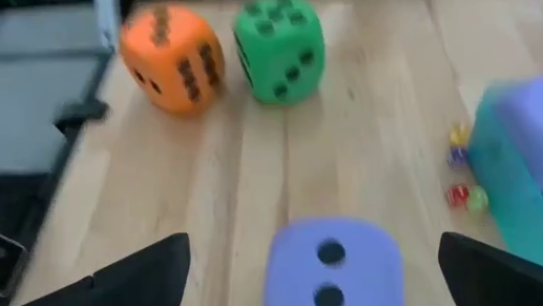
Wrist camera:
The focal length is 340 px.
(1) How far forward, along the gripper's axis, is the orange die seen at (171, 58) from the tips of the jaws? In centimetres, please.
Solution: about 24.6 centimetres
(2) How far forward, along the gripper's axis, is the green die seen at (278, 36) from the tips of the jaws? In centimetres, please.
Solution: about 24.5 centimetres
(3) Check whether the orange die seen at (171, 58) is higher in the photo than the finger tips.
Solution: yes
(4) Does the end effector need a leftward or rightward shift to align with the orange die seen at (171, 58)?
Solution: left
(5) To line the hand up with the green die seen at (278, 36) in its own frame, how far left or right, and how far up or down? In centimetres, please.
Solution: left by 1.3 centimetres and up by 7.7 centimetres
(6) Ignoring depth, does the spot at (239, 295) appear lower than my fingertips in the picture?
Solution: yes
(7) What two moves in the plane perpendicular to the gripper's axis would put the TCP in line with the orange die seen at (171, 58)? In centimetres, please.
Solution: left by 11.4 centimetres and up by 5.9 centimetres
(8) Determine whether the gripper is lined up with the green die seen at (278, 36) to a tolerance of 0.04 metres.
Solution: no
